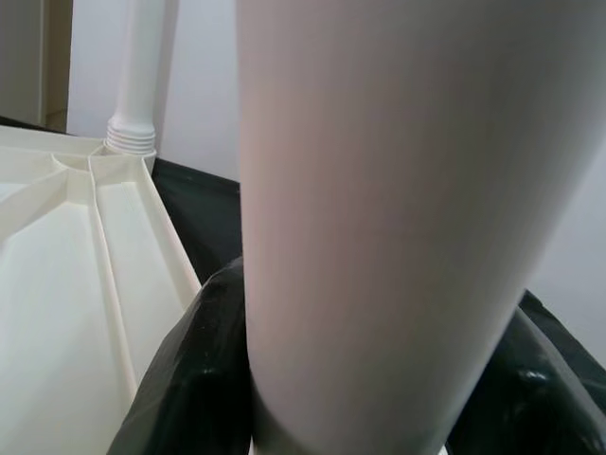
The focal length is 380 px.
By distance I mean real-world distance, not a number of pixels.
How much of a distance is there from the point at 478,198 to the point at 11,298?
254 mm

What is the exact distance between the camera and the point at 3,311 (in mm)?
205

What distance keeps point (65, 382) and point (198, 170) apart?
0.957 ft

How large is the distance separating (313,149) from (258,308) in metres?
0.024

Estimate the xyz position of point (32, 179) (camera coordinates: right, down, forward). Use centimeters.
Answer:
(-22.9, -3.6, 32.2)

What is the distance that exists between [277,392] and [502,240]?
0.039 metres

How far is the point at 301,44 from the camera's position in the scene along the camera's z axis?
4.4cm

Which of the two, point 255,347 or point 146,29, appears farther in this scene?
point 146,29

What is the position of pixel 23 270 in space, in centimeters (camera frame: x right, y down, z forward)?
(-17.6, 3.0, 23.9)

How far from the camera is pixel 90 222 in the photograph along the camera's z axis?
11.79 inches

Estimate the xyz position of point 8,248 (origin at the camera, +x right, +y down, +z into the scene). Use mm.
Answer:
(-196, 18, 254)

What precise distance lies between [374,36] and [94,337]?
0.694 feet

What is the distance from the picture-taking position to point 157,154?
425 millimetres

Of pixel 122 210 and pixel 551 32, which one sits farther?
pixel 122 210

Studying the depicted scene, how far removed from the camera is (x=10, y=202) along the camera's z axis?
0.296m

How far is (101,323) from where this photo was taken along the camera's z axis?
209 millimetres

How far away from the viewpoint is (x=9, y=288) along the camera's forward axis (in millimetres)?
222

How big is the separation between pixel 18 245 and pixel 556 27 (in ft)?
1.027

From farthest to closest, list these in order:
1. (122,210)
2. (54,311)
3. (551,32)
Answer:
(122,210) → (54,311) → (551,32)

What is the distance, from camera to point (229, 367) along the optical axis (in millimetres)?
56

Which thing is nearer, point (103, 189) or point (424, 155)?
point (424, 155)

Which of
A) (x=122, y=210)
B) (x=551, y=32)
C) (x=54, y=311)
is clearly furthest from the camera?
(x=122, y=210)

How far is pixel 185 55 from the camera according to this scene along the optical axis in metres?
0.389
